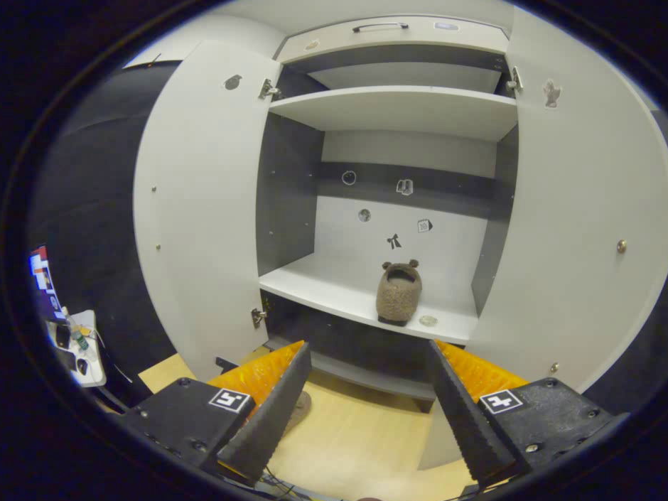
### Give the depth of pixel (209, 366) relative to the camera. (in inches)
14.7 inches

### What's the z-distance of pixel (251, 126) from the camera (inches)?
14.8 inches

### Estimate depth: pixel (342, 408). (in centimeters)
44.0 centimeters

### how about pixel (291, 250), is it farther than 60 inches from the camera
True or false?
false

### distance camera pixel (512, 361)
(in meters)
0.159 meters

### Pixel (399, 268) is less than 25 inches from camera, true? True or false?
true

